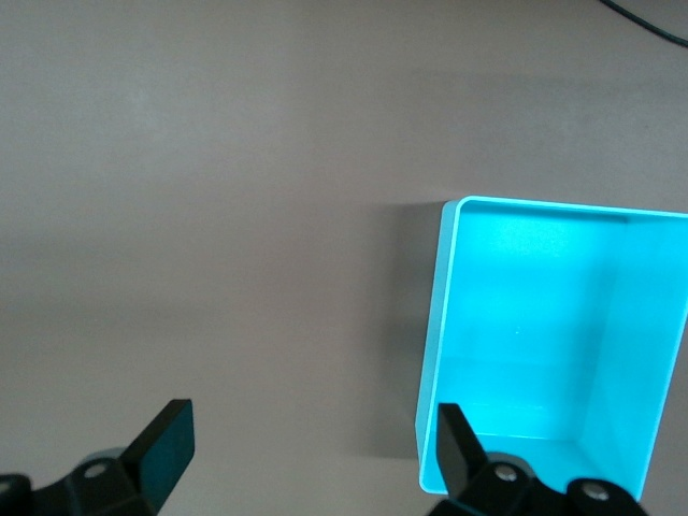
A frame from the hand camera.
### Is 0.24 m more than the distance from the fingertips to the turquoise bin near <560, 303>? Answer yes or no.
no

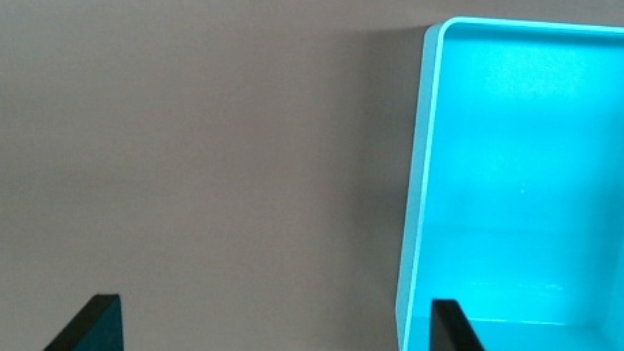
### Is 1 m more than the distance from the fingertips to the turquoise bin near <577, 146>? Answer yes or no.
yes

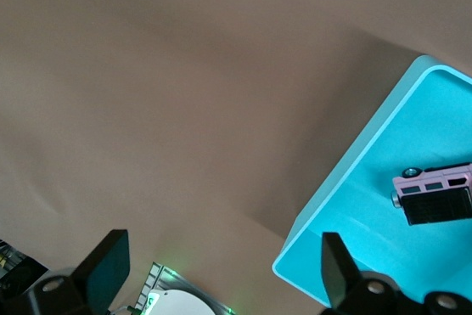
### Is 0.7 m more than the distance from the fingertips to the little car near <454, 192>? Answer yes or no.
yes

